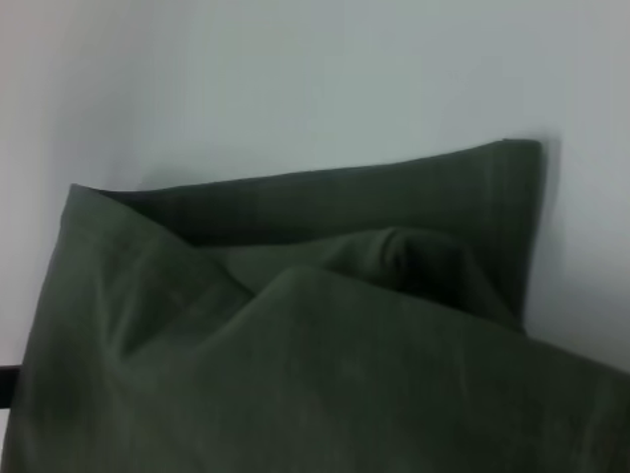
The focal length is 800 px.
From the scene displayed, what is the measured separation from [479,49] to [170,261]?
0.406 ft

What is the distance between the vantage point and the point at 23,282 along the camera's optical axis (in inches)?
17.13

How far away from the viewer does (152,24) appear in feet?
1.33

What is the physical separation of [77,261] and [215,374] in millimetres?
105

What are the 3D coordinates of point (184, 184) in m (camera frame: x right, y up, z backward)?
(-0.058, 0.023, -0.354)

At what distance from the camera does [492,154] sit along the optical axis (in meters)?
0.24

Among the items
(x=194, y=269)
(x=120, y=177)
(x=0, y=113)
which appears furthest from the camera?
(x=0, y=113)

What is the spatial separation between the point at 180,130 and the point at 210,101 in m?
0.02

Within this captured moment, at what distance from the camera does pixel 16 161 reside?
473 mm

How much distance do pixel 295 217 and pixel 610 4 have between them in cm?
12.5

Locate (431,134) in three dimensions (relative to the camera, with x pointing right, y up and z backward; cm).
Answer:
(3.8, 3.3, -26.3)

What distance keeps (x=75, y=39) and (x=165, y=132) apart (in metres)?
0.12

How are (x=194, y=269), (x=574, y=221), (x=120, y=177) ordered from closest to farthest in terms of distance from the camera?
(x=574, y=221), (x=194, y=269), (x=120, y=177)

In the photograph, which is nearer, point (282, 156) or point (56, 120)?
point (282, 156)

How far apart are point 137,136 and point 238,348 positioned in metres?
0.19

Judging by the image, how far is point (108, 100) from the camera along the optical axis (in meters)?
0.42

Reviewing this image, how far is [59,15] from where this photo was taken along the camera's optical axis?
477mm

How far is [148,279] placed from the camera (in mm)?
273

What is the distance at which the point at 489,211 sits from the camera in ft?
0.77

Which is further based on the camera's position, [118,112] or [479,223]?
[118,112]

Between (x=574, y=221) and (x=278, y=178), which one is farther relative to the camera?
(x=278, y=178)

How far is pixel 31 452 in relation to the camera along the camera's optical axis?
0.33 metres

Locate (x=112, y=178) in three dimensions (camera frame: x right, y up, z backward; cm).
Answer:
(-10.0, 2.9, -39.7)
